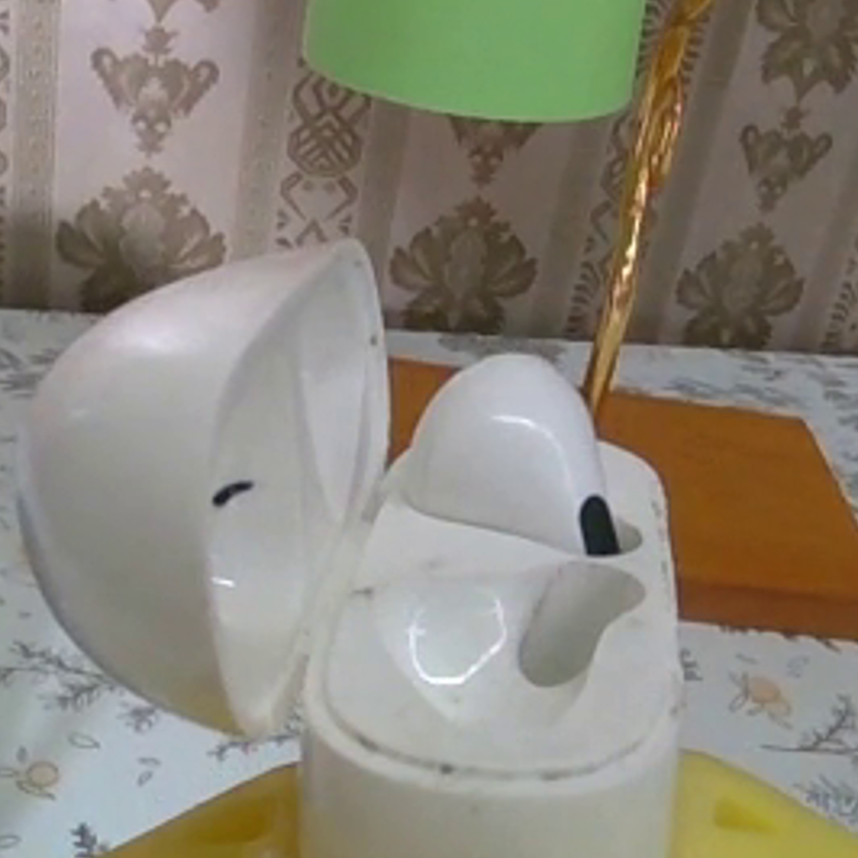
What's the minimum gripper opening that fits around the seated earbud located at (504, 459)? In mm, please.
13

Camera-to-lid located at (201, 443) range? In mm, please.
63

Please tell me the depth of the seated earbud located at (504, 459) as seen from the camera. In mm, please.
82

